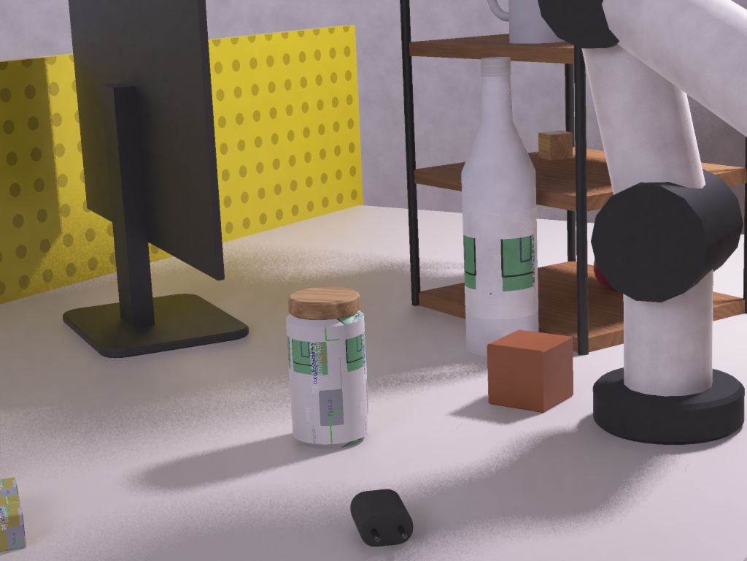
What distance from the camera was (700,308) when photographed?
1.170 m

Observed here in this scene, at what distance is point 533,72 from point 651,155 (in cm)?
273.3

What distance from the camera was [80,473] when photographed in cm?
116.2

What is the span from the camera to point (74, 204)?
1868 mm

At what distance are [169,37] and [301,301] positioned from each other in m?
0.381

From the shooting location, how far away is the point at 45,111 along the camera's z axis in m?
1.813

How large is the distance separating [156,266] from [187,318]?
35.5 centimetres

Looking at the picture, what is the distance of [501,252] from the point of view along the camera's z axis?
1421 millimetres

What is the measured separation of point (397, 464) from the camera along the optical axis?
114.9 centimetres

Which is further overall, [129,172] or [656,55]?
[129,172]

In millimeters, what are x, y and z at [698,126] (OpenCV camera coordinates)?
(928, -439, 4020)

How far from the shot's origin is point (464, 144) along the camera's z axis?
12.495 feet

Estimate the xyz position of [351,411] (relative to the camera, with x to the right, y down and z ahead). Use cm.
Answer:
(-1.9, 11.1, 118.8)

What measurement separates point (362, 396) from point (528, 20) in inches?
19.62

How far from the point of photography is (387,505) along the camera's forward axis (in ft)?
3.274

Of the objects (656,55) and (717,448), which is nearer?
(656,55)

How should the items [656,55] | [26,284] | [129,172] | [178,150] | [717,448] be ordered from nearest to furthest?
[656,55] → [717,448] → [178,150] → [129,172] → [26,284]
